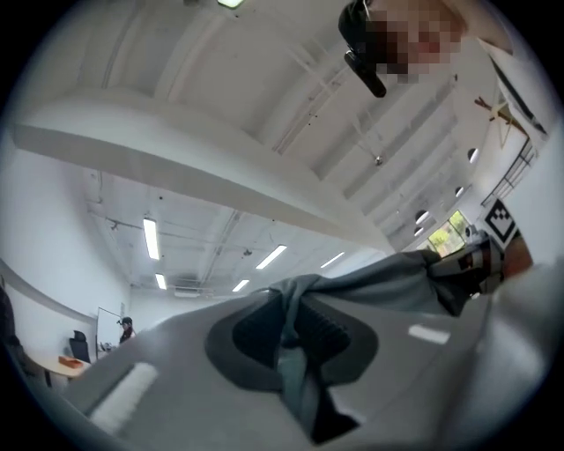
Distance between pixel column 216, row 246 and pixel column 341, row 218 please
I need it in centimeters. Approx. 326.8 centimeters
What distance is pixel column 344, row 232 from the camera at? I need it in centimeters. Approx. 203.4 centimeters
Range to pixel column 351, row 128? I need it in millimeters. Approx. 2271 millimeters
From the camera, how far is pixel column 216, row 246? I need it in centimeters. Approx. 346.8 centimeters
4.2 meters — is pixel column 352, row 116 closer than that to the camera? Yes
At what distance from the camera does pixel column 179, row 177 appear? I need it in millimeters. Approx. 704 millimeters
